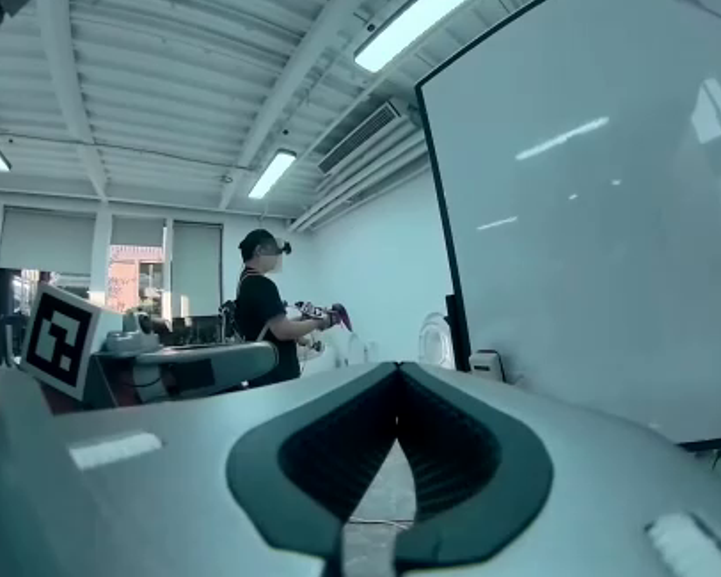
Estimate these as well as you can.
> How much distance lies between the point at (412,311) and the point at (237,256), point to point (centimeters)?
285.9 centimeters
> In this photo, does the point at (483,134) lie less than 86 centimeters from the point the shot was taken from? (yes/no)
Yes
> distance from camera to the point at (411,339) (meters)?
3.110 meters
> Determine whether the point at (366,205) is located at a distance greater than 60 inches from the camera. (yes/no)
Yes
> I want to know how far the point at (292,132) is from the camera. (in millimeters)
2423 millimeters
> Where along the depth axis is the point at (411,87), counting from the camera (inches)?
72.5 inches
